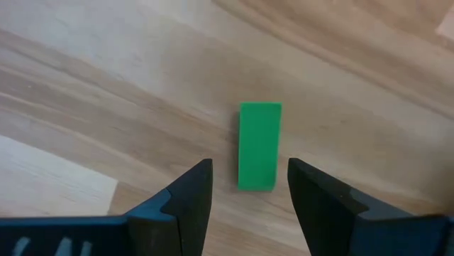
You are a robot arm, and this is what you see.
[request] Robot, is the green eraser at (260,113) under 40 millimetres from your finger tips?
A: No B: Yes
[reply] B: Yes
